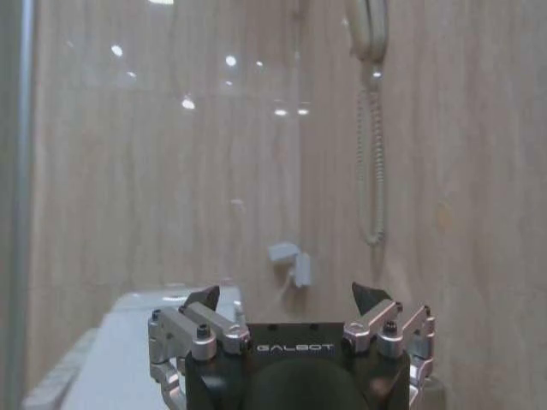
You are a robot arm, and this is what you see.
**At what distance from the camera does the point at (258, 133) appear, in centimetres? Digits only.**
118.0

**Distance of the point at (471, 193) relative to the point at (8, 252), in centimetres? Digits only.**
132.9

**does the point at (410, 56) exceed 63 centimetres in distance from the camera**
no

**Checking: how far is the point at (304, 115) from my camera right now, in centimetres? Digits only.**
112.9

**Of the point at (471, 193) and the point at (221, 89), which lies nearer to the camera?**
point at (471, 193)

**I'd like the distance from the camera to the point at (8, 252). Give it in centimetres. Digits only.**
95.4

